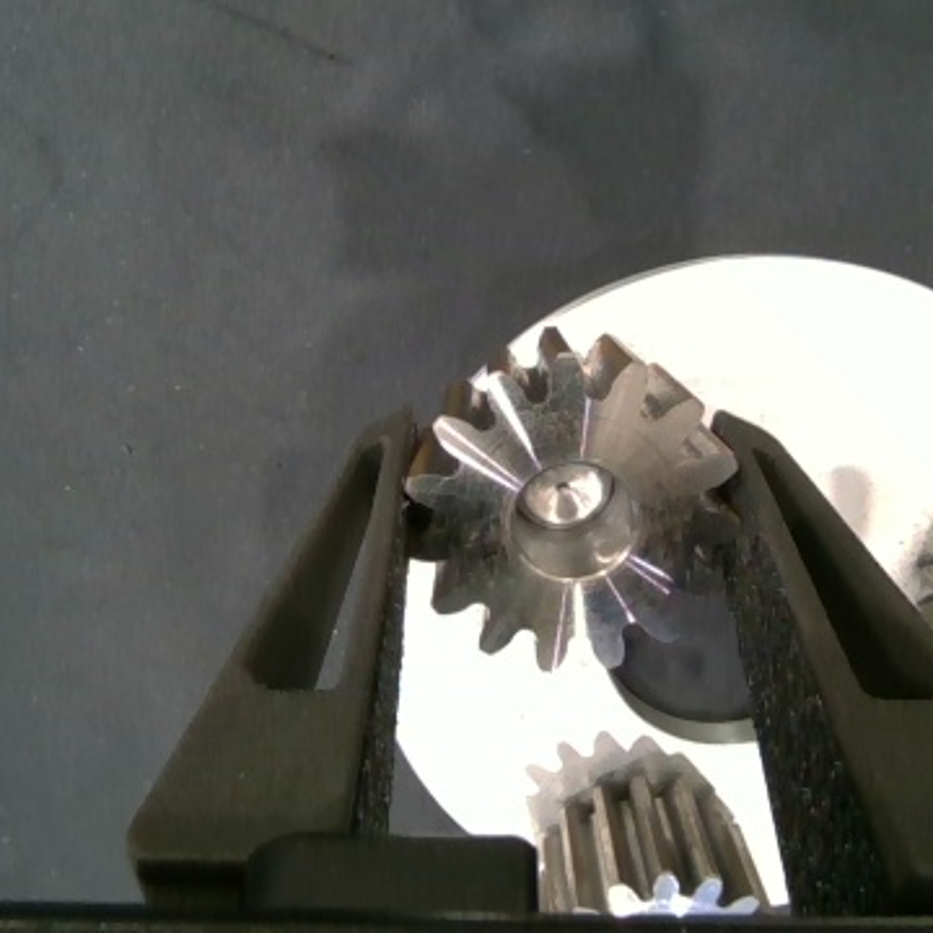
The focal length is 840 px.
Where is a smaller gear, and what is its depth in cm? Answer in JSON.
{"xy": [636, 828], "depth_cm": 15.5}
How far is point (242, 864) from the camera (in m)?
0.06
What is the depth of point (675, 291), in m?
0.14
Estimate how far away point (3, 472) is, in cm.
15.3
